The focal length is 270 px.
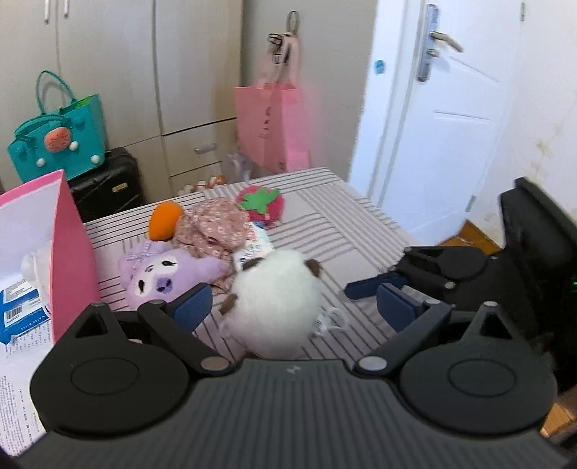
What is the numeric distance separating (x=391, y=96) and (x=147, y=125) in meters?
0.826

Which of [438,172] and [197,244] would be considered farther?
[438,172]

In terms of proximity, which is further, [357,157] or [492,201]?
[492,201]

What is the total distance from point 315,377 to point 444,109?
87.1 cm

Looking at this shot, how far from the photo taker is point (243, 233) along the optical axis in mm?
271

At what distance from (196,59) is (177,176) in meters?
0.490

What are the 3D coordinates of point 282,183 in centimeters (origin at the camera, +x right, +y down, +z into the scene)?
(-1.5, -6.3, 41.9)

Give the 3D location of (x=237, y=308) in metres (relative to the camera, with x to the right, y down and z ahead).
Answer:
(-0.038, 0.060, 0.181)

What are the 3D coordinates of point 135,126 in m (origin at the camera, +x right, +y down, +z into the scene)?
(-0.571, -0.357, 0.817)

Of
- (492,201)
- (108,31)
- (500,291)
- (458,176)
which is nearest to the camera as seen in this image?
(500,291)

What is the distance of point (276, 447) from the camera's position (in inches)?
1.34

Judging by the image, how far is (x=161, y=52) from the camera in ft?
2.357

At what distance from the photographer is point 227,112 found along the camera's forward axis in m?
1.039

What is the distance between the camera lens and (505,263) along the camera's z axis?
149 mm

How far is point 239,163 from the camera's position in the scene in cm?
107.4

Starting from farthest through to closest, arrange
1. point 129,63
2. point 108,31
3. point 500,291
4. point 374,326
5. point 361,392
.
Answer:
point 129,63, point 108,31, point 374,326, point 500,291, point 361,392

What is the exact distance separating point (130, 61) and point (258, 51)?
1.527ft

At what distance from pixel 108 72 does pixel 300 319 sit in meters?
0.960

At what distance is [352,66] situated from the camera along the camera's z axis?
1.746 ft

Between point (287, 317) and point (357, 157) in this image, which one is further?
point (357, 157)

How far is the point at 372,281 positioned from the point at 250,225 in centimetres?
14.6

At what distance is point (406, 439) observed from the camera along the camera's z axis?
3.4cm

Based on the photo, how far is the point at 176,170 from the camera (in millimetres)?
1038
